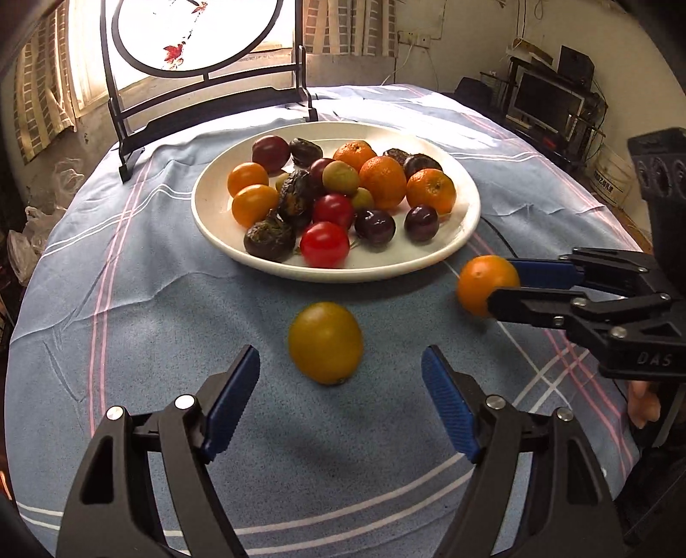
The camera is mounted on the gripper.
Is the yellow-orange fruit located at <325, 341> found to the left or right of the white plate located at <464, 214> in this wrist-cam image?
left
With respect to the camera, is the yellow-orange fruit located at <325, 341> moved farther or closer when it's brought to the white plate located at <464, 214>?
farther
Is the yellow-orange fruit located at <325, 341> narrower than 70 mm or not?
yes
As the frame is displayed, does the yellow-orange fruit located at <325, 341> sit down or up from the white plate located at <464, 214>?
down
